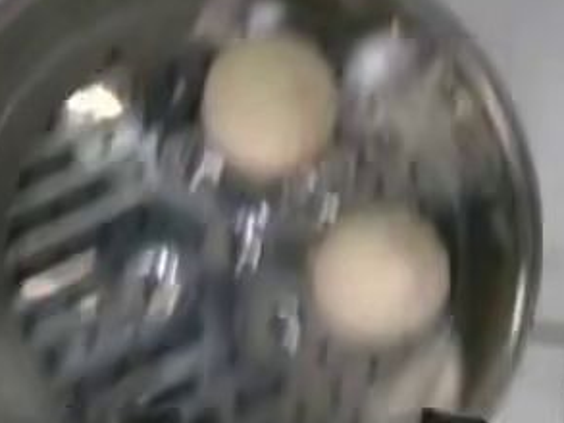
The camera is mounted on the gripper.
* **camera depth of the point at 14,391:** 303 mm
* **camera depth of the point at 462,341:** 332 mm
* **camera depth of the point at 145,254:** 347 mm
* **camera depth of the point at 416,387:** 345 mm
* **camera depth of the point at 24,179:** 343 mm
